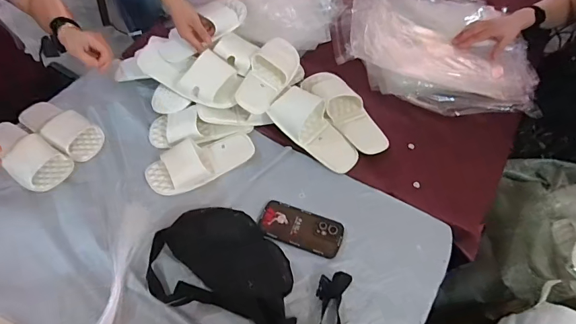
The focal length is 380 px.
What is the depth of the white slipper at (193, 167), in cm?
83.6
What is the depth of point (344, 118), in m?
0.903
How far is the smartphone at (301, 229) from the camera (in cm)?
77.7
